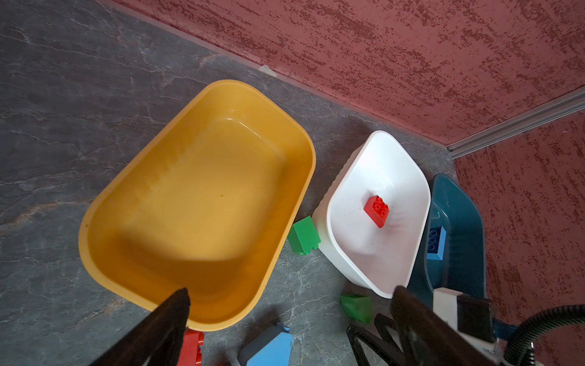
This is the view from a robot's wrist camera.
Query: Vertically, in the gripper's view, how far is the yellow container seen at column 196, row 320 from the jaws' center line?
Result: A correction of 9.1cm down.
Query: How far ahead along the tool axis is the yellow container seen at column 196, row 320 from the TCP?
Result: Roughly 4.8cm ahead of the tips.
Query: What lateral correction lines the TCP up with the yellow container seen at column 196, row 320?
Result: Best guess: 8.0cm left.
